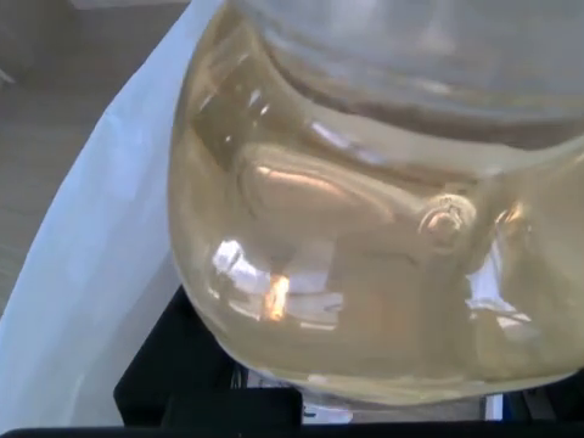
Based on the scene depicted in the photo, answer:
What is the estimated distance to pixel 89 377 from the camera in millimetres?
225

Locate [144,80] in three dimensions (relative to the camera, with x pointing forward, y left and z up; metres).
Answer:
(0.229, 0.082, 0.078)

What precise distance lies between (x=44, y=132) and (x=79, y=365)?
320 millimetres

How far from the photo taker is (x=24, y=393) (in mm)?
202

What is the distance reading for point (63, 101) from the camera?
473 mm

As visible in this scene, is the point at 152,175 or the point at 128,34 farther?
the point at 128,34

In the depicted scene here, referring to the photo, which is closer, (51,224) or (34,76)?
(51,224)

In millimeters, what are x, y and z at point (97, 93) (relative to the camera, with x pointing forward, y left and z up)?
(462, 216, 141)

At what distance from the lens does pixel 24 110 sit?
0.491 m

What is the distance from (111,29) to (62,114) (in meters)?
0.155

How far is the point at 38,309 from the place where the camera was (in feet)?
0.675

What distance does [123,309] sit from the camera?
241mm

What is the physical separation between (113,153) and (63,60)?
41.3 centimetres

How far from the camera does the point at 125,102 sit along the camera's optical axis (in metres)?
0.227

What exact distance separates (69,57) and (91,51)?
34 millimetres

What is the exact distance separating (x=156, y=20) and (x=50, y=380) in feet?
1.409

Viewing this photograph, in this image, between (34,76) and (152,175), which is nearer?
(152,175)

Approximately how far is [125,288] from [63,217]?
0.184 feet

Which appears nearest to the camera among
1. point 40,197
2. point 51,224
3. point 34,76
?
point 51,224

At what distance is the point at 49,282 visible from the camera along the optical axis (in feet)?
0.683

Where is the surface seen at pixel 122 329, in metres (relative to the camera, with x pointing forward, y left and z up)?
(0.238, 0.097, -0.064)

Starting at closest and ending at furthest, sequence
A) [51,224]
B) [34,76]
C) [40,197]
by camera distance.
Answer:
[51,224] → [40,197] → [34,76]

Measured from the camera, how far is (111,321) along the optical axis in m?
0.236
